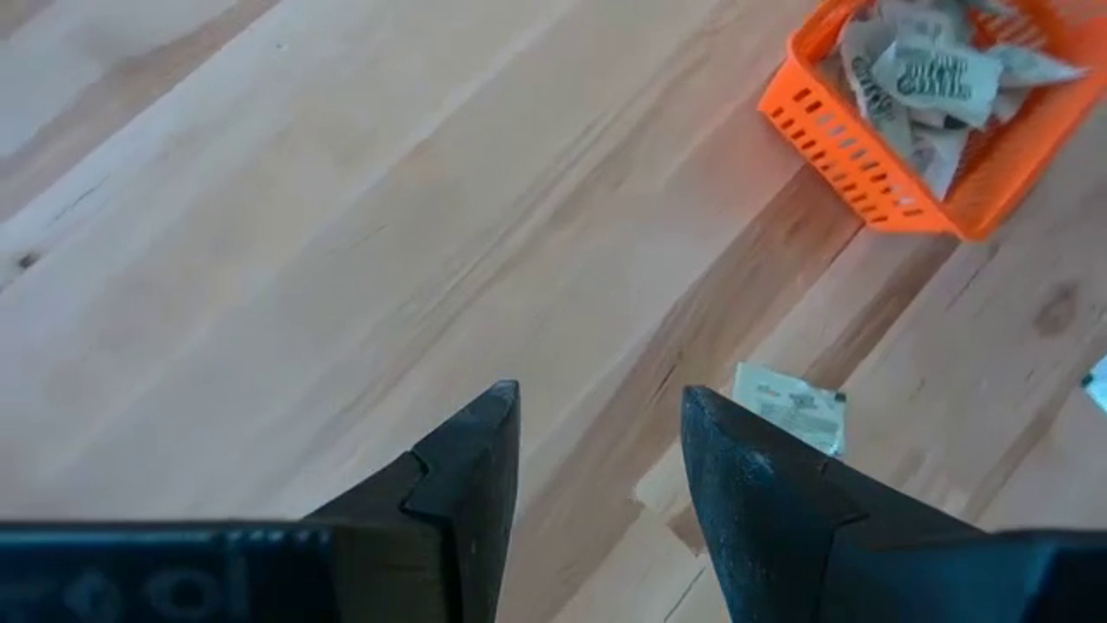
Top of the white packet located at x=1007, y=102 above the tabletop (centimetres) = 3.8
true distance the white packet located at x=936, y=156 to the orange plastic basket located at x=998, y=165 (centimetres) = 2.5
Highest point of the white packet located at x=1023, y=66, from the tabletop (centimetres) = 5.0
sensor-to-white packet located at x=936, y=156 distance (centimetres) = 25.4
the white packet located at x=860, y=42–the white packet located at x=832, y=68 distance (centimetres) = 2.1
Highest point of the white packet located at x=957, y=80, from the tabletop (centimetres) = 4.8
